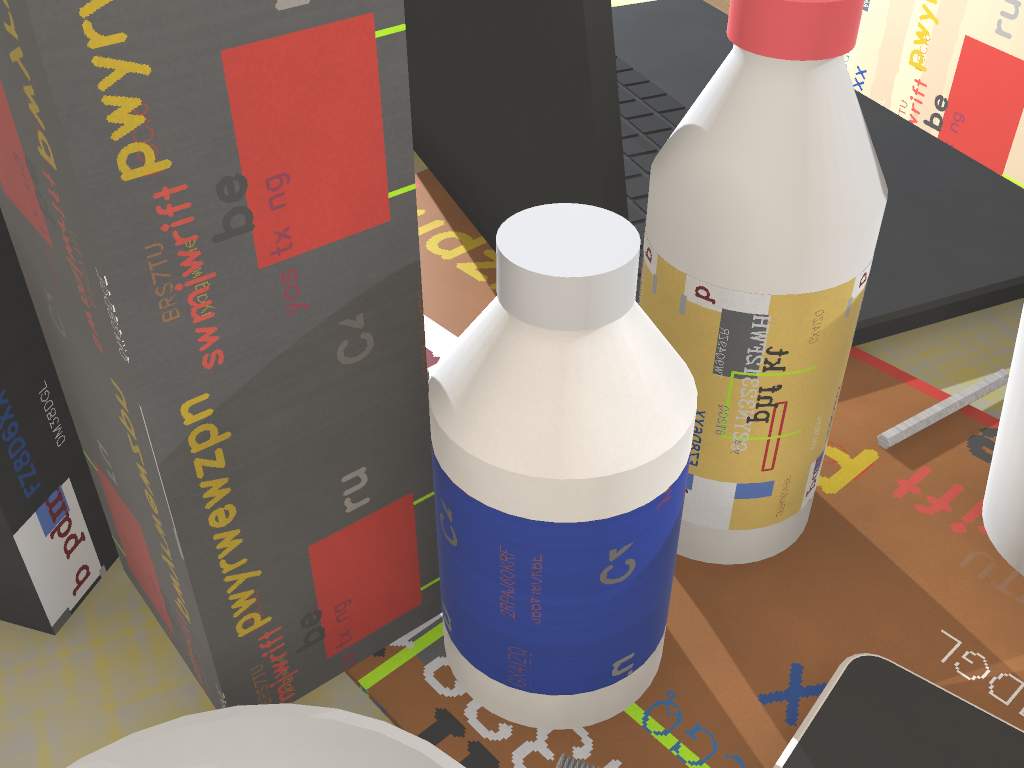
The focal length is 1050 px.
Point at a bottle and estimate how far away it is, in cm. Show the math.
Location: (559, 475)
Edges: (433, 466), (688, 466)
Size in pixels = 688 − 433 = 255 px
True size ≈ 5.8 cm
Distance from the camera = focal length × true size ÷ size in pixels = 1050 × 5.8 ÷ 255 = 23.9 cm
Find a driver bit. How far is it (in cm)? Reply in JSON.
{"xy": [942, 409], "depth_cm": 36.9}
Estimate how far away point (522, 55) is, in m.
0.333
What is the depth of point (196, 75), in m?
0.177
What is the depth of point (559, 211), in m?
0.228
